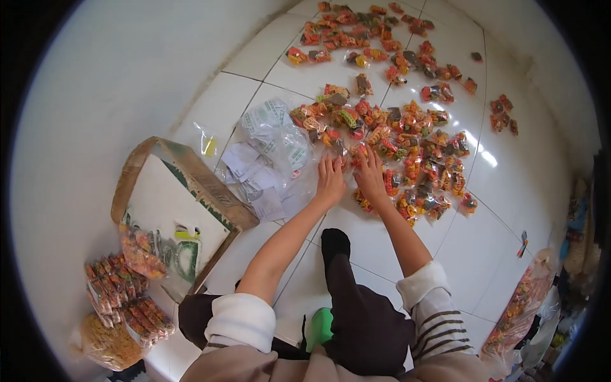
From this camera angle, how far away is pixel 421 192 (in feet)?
1.68

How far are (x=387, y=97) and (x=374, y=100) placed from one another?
56mm

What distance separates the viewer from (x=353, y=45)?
0.52 metres

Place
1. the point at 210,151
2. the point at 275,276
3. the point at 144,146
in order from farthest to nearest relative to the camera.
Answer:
the point at 210,151, the point at 144,146, the point at 275,276

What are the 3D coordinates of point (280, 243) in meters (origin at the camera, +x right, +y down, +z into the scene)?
(-0.045, 0.072, 0.306)

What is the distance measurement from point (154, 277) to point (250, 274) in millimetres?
430

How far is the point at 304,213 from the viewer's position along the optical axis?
1.250 ft

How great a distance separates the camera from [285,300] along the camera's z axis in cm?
58.2

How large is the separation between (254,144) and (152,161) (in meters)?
0.33

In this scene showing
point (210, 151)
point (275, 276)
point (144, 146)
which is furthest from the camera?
point (210, 151)

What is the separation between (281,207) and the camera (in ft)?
1.88

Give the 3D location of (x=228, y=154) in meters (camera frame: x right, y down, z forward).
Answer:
(-0.257, -0.140, 0.582)

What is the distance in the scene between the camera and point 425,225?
1.746 feet

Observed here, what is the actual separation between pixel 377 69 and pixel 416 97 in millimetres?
160

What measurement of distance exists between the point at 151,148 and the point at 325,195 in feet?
1.75

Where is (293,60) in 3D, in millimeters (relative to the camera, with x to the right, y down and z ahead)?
(-51, -477, 552)

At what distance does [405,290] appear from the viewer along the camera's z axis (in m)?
0.27

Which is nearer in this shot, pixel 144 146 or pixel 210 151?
pixel 144 146

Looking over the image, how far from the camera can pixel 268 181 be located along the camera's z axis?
1.842ft

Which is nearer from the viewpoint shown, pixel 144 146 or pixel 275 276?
pixel 275 276

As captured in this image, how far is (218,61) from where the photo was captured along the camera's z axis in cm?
59.9

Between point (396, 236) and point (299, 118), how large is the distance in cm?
40.3
